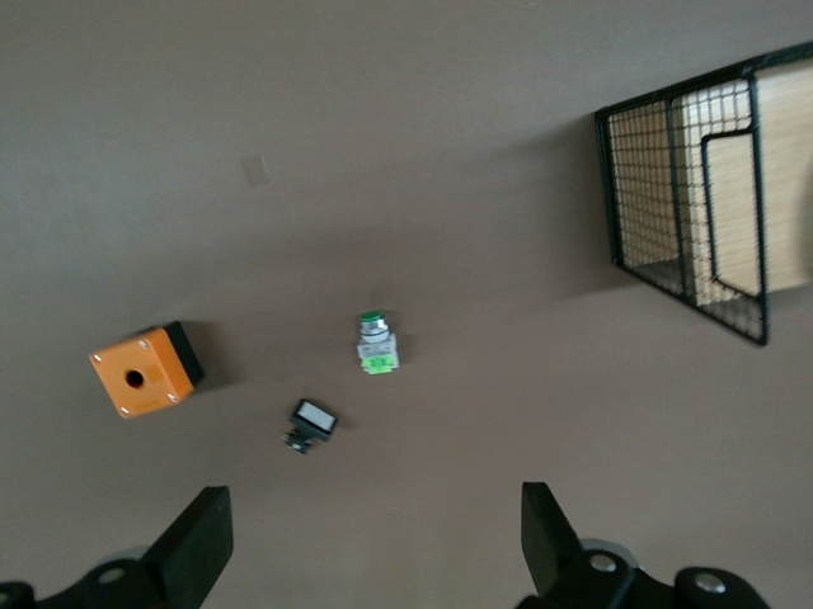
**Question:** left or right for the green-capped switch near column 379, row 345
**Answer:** left

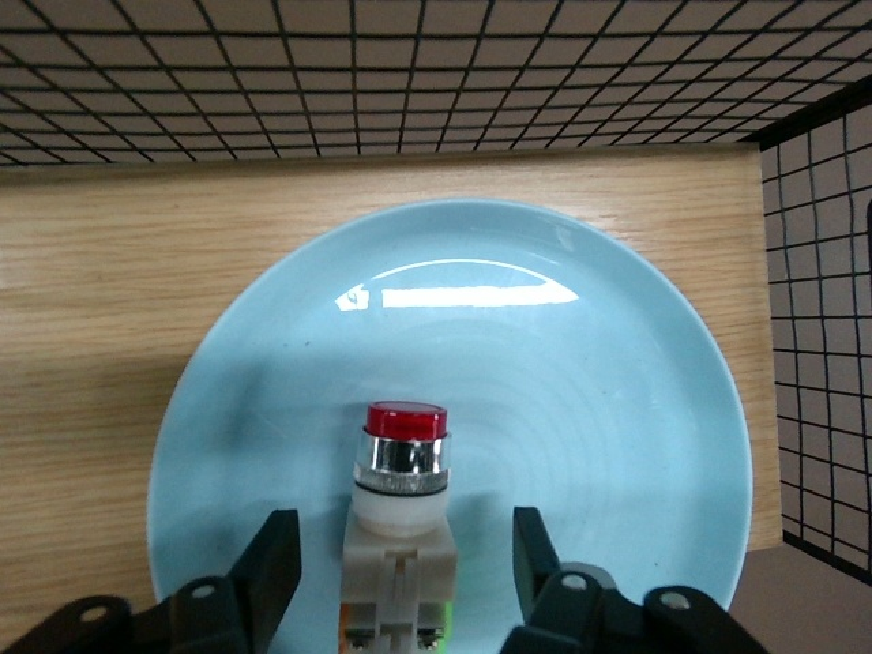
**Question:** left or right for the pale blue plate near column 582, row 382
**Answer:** right

